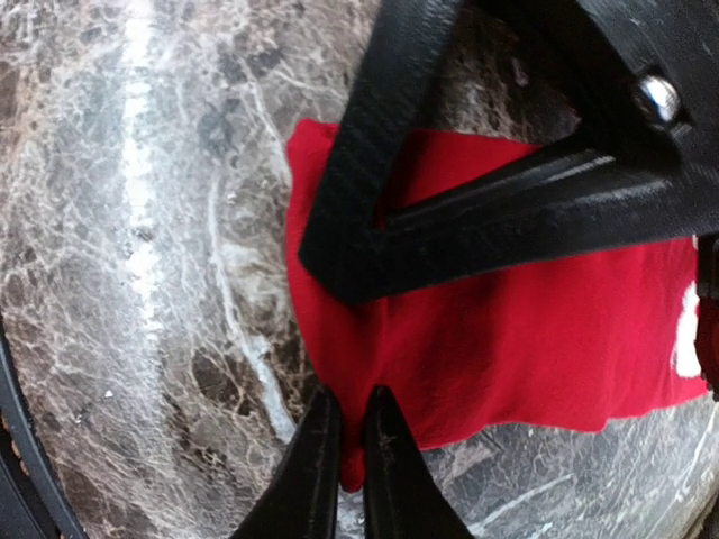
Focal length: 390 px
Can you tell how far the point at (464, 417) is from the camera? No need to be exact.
roughly 10 cm
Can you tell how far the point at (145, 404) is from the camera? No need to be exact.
roughly 8 cm
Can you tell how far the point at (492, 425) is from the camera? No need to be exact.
roughly 10 cm
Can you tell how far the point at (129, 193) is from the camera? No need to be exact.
roughly 7 cm
